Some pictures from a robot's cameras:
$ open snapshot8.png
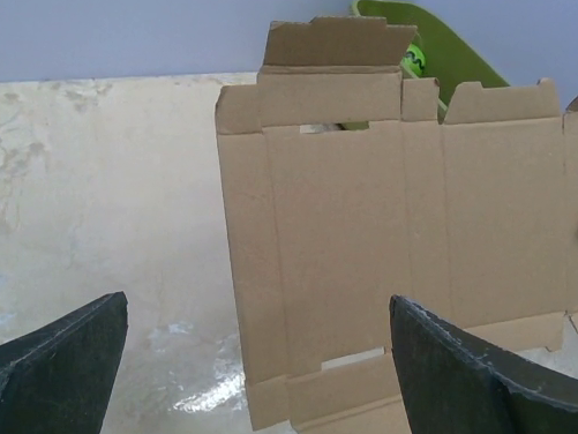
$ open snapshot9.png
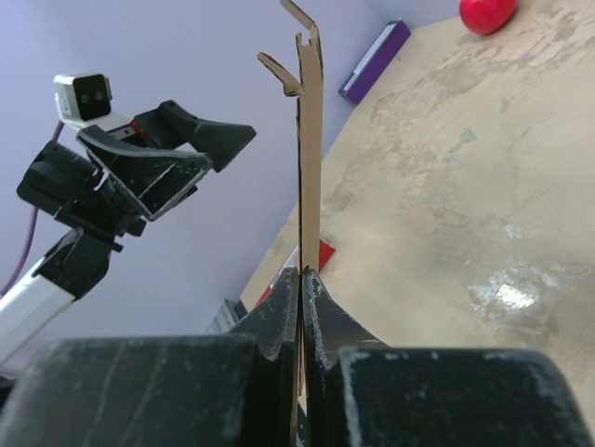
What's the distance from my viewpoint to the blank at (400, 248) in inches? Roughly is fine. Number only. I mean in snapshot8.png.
10
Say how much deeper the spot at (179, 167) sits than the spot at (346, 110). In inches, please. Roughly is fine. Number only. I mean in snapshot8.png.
13
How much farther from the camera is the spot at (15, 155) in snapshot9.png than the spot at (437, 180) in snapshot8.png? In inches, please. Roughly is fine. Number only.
15
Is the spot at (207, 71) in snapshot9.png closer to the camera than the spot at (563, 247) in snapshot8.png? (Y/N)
N
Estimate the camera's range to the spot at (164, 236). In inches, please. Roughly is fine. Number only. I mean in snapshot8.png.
19
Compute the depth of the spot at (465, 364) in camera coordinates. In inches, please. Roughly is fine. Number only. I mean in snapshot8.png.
3
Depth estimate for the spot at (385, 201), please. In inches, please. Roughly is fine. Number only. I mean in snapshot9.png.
23
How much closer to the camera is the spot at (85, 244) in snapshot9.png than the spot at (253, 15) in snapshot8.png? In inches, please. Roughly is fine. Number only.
11
